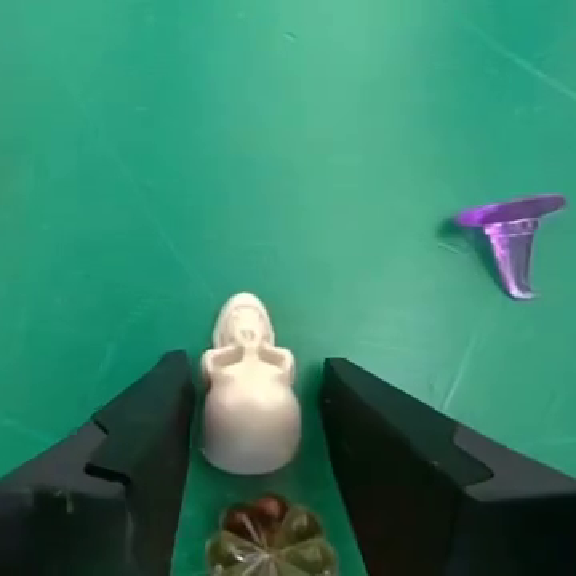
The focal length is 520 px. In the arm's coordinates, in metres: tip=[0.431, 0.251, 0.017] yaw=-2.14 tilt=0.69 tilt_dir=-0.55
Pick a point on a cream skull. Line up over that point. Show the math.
Cream skull: at (250, 392)
Going straight down, the gripper lands at: (262, 379)
Gap right in the image ≈ -0.003 m
Gap up in the image ≈ -0.006 m
Image right, in the arm's axes = (cos(yaw), sin(yaw)) = (cos(-2.14), sin(-2.14)) = (-0.539, -0.842)
Image up, in the arm's axes = (-sin(yaw), cos(yaw)) = (0.842, -0.539)
Move = gap right * image right + gap up * image up = -0.003 * (-0.539, -0.842) + (-0.006) * (0.842, -0.539) = (-0.003, 0.006) m
Target = tip + move = (0.431, 0.251) + (-0.003, 0.006) = (0.428, 0.257) m
Length of the move = sqrt((-0.003)^2 + 0.006^2) = 0.007 m
Lined up before the move (within 0.02 m)? 0.007 < 0.02, so yes
